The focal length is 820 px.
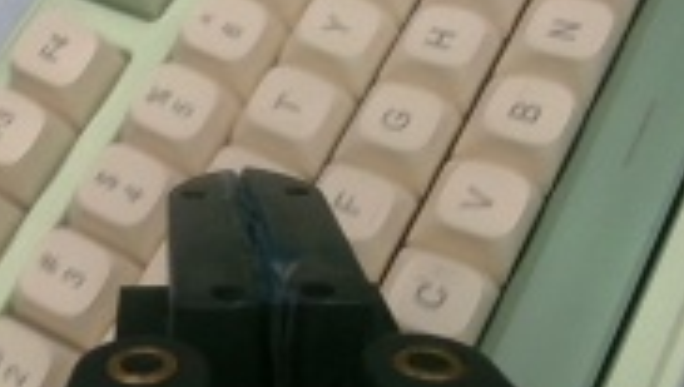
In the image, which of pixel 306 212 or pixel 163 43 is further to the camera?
pixel 163 43

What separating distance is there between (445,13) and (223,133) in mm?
46

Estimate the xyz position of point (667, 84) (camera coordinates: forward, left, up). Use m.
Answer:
(0.152, -0.053, 0.018)

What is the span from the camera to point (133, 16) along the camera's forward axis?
0.555ft

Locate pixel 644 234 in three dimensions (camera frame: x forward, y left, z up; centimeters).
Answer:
(13.9, -4.7, -0.7)

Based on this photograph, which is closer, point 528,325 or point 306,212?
point 306,212

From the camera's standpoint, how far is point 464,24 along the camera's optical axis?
159 mm

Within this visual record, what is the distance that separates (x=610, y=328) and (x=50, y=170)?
10.1 centimetres

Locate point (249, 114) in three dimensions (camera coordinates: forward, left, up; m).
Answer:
(0.150, 0.017, 0.014)

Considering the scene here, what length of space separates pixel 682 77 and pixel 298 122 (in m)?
0.065

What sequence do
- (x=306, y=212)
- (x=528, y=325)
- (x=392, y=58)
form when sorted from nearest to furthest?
(x=306, y=212), (x=528, y=325), (x=392, y=58)

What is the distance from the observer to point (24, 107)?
0.148 m

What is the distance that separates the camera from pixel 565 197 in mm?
144

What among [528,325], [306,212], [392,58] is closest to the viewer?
[306,212]

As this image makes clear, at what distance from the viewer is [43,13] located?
0.157 m

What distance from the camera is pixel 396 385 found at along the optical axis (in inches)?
3.00

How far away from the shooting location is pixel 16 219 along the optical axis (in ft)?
0.475

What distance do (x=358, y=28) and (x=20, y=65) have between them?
6.4cm

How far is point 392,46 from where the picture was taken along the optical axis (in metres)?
0.163

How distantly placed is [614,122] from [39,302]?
102 mm

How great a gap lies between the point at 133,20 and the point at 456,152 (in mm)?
71

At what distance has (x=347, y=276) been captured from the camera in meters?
0.093

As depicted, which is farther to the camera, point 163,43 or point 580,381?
point 163,43
